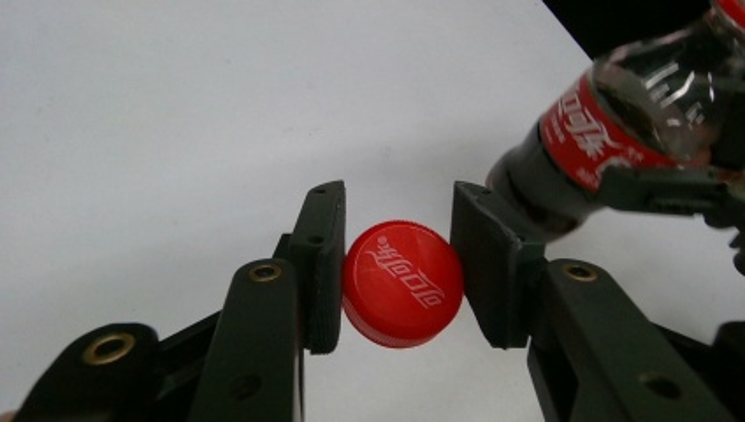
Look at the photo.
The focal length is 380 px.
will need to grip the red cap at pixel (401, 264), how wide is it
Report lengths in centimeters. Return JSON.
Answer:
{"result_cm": 3}
